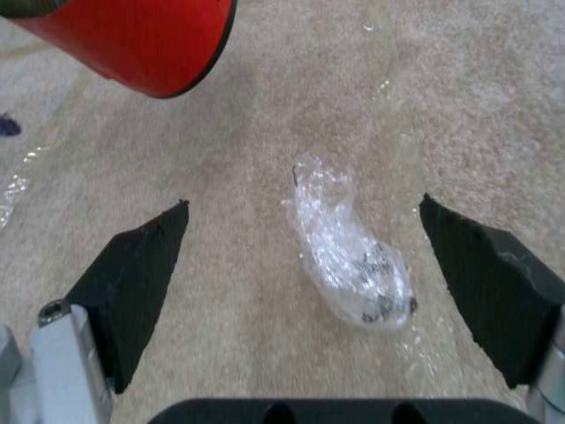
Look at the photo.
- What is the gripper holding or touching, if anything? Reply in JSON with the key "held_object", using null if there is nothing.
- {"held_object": null}
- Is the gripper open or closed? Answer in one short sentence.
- The gripper is open.
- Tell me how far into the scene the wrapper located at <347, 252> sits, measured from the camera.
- around 8.5 inches
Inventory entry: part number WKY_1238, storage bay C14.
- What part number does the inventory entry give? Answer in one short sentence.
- The part number is WKY_1238.
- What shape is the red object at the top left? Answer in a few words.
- Rounded, like a cylinder
